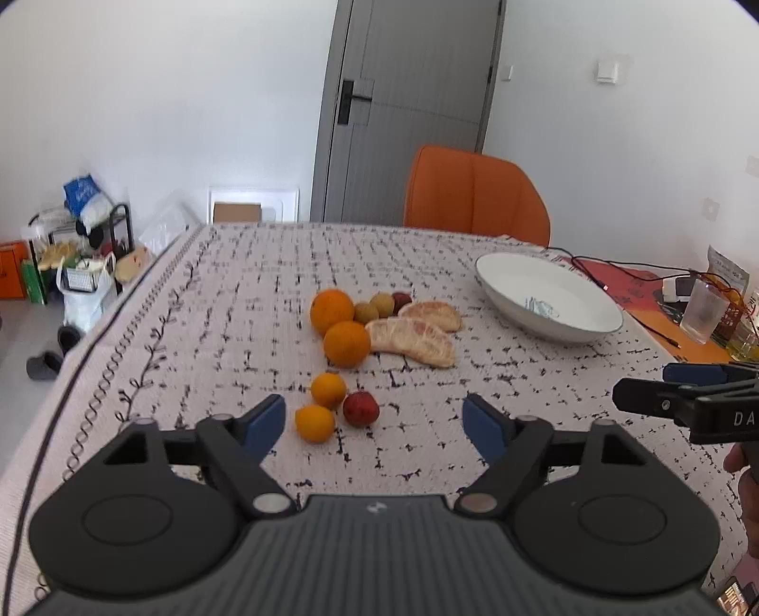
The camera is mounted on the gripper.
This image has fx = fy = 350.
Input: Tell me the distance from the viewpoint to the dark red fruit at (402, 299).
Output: About 36.5 cm
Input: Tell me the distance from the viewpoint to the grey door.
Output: About 158.0 cm
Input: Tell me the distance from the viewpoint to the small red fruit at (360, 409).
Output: About 22.5 cm
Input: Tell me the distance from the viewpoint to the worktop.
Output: About 24.1 cm
